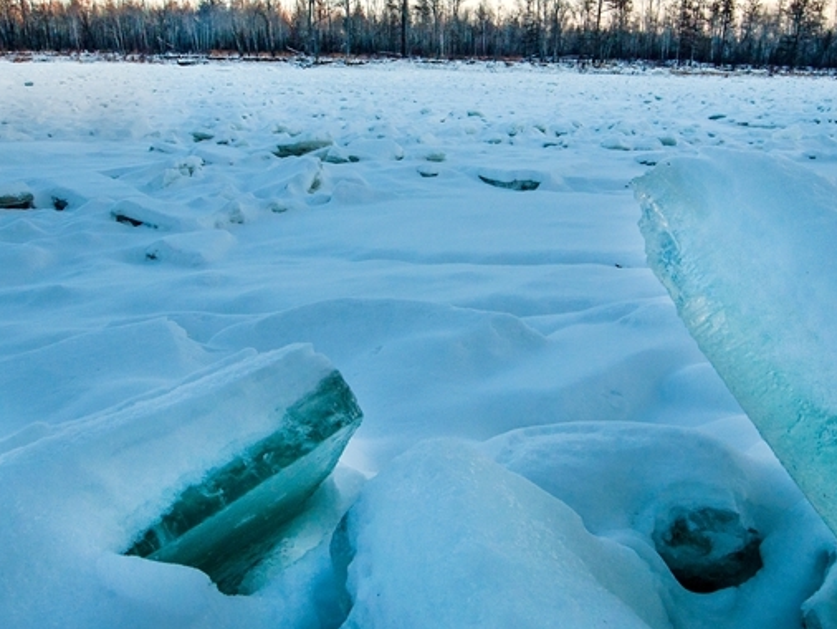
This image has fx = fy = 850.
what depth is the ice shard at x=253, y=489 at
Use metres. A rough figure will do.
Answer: about 1.5 m
